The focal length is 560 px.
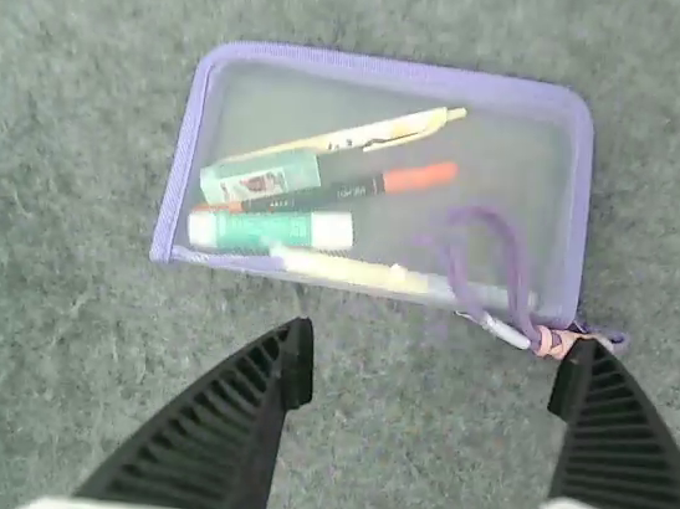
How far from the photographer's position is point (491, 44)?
31.3 centimetres

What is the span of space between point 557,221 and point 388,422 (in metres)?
0.144

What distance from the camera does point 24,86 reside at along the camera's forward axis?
0.307 m

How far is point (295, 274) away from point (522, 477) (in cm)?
16.2

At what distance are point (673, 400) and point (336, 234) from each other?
20.5 cm

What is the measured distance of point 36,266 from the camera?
301 millimetres

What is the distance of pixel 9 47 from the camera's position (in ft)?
1.010

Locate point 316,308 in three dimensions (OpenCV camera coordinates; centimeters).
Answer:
(-1.3, 2.9, 30.2)

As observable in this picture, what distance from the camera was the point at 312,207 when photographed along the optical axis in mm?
305

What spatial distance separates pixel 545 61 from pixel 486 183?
78mm

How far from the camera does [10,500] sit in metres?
0.293

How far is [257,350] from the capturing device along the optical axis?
114 millimetres

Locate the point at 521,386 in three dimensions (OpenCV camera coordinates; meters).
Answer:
(0.098, 0.071, 0.301)

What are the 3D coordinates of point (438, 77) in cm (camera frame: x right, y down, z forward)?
(5.5, -9.9, 31.1)

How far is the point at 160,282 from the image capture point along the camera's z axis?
0.989 ft

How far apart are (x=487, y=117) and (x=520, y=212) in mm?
57

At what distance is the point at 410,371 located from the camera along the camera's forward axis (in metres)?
0.300

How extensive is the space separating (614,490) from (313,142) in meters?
0.252
